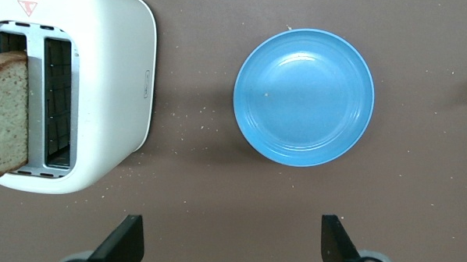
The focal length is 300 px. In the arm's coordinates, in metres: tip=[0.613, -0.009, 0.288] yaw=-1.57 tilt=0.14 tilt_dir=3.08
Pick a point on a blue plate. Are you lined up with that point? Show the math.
Blue plate: pixel (304, 91)
Where the gripper would land: (246, 106)
Error right in the picture ≈ 0.085 m
Error up in the picture ≈ 0.020 m
Picture right, in the arm's axes = (cos(yaw), sin(yaw)) = (cos(-1.57), sin(-1.57)) = (0.001, -1.000)
Picture up, in the arm's axes = (-sin(yaw), cos(yaw)) = (1.000, 0.001)
Move = error right × picture right + error up × picture up = 0.085 × (0.001, -1.000) + 0.020 × (1.000, 0.001) = (0.020, -0.085) m
Goal = tip + move = (0.613, -0.009) + (0.020, -0.085) = (0.633, -0.094) m
Length of the move = √(0.020² + (-0.085)²) = 0.087 m
Lined up (within 0.02 m)? 0.087 ≥ 0.02, so no
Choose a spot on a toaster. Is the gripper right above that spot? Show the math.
Toaster: pixel (86, 33)
Where the gripper would land: (246, 106)
Error right in the picture ≈ -0.141 m
Error up in the picture ≈ 0.105 m
Picture right, in the arm's axes = (cos(yaw), sin(yaw)) = (cos(-1.57), sin(-1.57)) = (0.001, -1.000)
Picture up, in the arm's axes = (-sin(yaw), cos(yaw)) = (1.000, 0.001)
Move = error right × picture right + error up × picture up = -0.141 × (0.001, -1.000) + 0.105 × (1.000, 0.001) = (0.105, 0.141) m
Goal = tip + move = (0.613, -0.009) + (0.105, 0.141) = (0.718, 0.132) m
Length of the move = √(0.105² + 0.141²) = 0.176 m
Lined up (within 0.02 m)? 0.176 ≥ 0.02, so no
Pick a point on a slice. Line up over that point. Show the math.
Slice: pixel (12, 61)
Where the gripper would land: (246, 106)
Error right in the picture ≈ -0.203 m
Error up in the picture ≈ 0.082 m
Picture right, in the arm's axes = (cos(yaw), sin(yaw)) = (cos(-1.57), sin(-1.57)) = (0.001, -1.000)
Picture up, in the arm's axes = (-sin(yaw), cos(yaw)) = (1.000, 0.001)
Move = error right × picture right + error up × picture up = -0.203 × (0.001, -1.000) + 0.082 × (1.000, 0.001) = (0.082, 0.203) m
Goal = tip + move = (0.613, -0.009) + (0.082, 0.203) = (0.695, 0.194) m
Length of the move = √(0.082² + 0.203²) = 0.219 m
Lined up before the move (within 0.02 m)? 0.219 ≥ 0.02, so no
